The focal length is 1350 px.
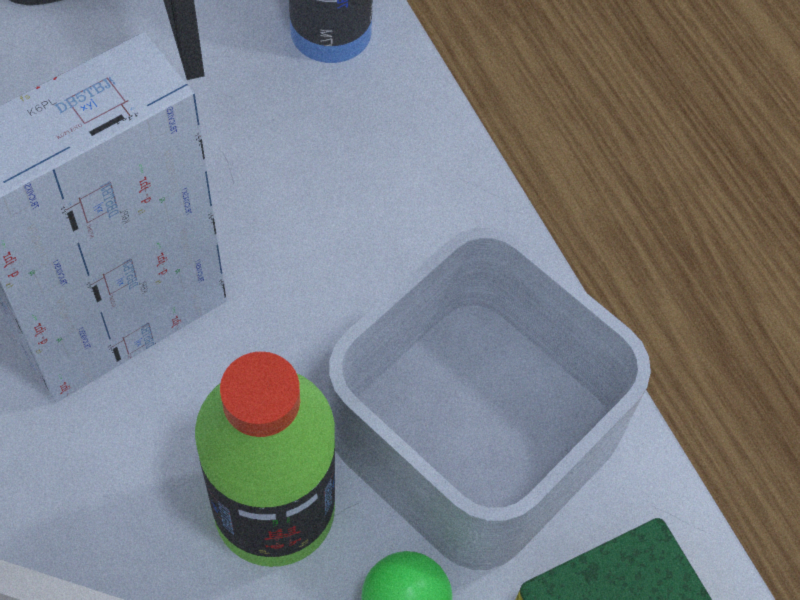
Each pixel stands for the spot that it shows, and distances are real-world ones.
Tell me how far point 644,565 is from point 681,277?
911 millimetres

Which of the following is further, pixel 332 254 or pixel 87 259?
pixel 332 254

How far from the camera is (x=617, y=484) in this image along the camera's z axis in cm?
64.5

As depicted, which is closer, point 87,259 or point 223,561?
point 87,259

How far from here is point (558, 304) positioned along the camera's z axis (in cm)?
62.7

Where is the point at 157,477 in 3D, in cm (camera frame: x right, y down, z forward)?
(-11.4, 8.4, 63.7)

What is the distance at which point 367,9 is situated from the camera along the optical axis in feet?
2.40

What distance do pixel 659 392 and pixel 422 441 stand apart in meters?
0.80

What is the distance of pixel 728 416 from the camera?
54.80 inches

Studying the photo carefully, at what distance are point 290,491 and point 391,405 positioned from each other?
0.13 m

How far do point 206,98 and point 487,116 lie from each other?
33.37 inches

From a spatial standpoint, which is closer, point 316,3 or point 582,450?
point 582,450

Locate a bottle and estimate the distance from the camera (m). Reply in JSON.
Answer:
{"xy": [268, 460], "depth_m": 0.525}

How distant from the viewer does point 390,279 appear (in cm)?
69.2

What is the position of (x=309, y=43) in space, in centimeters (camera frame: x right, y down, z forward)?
(-5.0, -14.1, 74.4)

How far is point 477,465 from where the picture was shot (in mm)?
643

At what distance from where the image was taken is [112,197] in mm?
547

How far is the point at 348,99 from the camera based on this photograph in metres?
0.74
